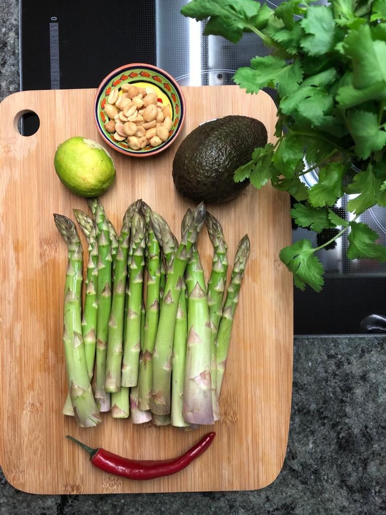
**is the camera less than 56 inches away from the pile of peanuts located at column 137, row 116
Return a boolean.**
True

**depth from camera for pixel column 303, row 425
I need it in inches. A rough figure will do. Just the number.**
26

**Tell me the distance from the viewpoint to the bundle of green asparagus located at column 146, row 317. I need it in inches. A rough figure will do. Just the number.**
24

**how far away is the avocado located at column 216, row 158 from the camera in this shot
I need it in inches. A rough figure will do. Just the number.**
22

